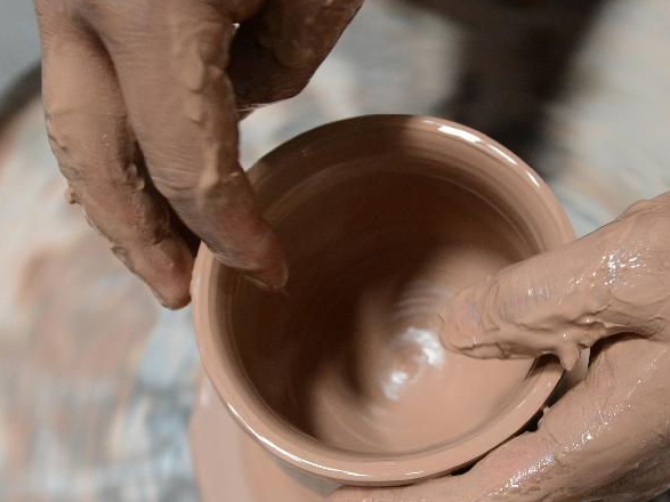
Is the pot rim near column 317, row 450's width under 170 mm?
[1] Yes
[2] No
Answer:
1
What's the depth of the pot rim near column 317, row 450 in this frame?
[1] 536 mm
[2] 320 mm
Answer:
2
